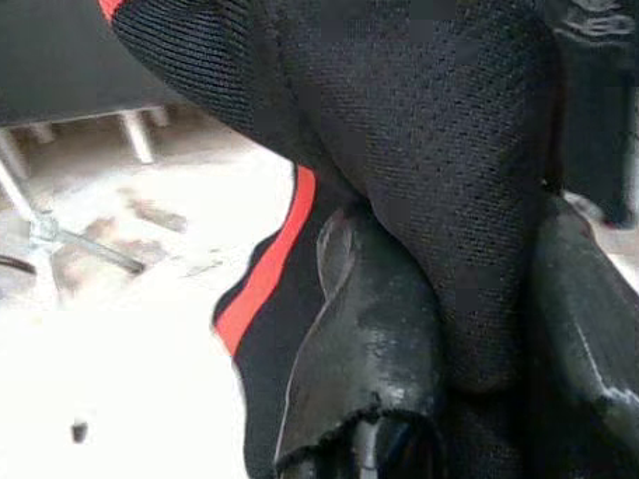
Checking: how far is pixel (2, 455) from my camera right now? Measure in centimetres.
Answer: 100.4 centimetres.
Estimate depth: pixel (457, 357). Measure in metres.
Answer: 0.063 metres.
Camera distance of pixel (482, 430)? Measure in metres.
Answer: 0.064 metres.
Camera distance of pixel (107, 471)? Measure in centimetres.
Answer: 94.9 centimetres.
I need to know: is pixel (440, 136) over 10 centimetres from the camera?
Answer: No.
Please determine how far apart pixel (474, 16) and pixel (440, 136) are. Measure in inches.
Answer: 0.5 inches.
